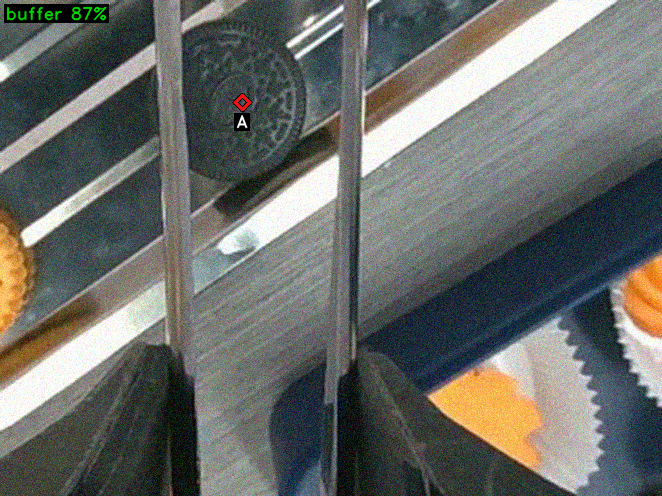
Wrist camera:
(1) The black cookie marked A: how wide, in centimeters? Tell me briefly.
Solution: Looks like 3.4 centimetres.
